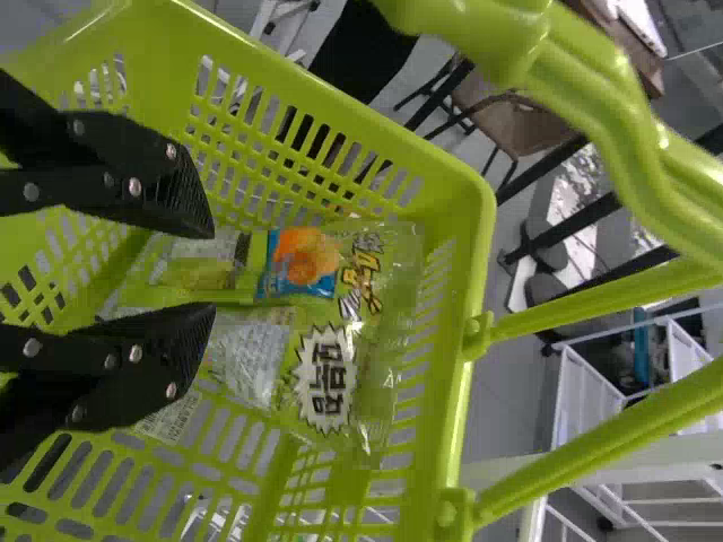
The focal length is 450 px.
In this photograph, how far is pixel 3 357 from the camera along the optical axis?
0.092 metres

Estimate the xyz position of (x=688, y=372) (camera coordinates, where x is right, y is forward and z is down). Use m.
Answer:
(1.076, 1.474, 0.348)

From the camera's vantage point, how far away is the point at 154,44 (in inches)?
10.75

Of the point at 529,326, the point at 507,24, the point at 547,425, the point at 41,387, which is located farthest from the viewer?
the point at 547,425

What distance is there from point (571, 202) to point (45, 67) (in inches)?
109.01

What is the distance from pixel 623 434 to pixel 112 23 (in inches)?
11.31

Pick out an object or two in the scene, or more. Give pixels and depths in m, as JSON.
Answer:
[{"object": "basket", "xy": [453, 394], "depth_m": 0.204}]

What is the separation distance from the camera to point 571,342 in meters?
1.810

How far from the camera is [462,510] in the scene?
0.160 metres

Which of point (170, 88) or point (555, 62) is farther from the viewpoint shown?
point (170, 88)

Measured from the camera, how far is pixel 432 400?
213mm

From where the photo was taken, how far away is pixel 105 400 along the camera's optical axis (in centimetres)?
11.9

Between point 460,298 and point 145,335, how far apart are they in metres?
0.162

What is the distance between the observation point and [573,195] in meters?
2.658

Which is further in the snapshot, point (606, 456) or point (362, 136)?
point (362, 136)

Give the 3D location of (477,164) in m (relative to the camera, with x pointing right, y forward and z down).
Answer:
(0.527, 2.119, -0.497)

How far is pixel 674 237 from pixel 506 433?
165.9 centimetres

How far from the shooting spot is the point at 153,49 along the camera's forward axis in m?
0.274
